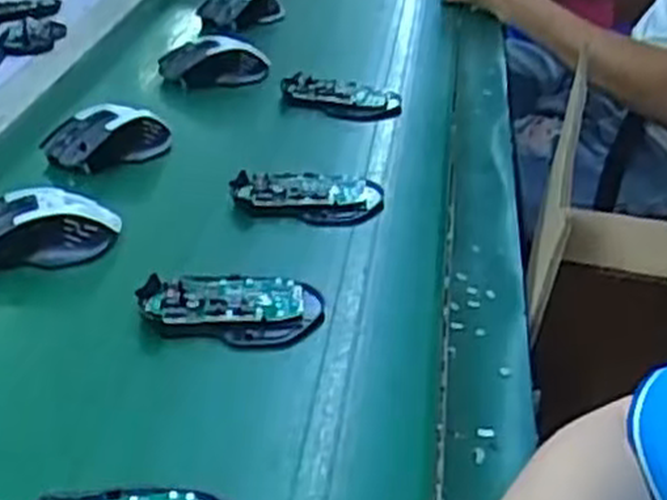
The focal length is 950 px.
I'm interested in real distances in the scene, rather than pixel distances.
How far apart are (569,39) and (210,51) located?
1.803ft

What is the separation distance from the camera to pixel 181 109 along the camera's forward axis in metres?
0.887

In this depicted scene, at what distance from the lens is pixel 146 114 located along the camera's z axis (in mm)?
810

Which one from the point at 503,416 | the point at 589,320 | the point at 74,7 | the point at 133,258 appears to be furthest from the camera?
the point at 74,7

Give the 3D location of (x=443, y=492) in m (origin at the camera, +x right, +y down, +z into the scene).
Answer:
(0.054, 0.120, 0.482)

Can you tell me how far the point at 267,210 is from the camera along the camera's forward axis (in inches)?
28.17

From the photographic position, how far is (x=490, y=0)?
114.8cm

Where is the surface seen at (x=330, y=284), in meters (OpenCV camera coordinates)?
(-0.002, 0.023, 0.635)

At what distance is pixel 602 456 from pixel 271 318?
9.95 inches

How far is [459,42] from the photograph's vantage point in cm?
100.6

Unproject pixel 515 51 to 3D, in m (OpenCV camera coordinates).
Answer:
(0.235, -0.256, 1.236)

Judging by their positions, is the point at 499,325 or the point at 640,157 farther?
the point at 640,157

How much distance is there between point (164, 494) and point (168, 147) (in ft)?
1.327

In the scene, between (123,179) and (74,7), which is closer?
(123,179)

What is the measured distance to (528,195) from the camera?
3.982ft

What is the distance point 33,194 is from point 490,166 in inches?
14.46

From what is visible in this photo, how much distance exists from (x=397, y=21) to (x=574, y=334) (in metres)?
0.521

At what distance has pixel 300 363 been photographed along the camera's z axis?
573 millimetres

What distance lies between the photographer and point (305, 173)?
0.757 metres

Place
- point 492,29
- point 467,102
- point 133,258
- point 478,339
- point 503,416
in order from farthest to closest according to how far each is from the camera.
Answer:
point 492,29
point 467,102
point 133,258
point 478,339
point 503,416

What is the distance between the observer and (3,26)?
110.5 centimetres

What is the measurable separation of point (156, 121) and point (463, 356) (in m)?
0.379

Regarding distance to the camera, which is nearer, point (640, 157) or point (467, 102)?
point (467, 102)
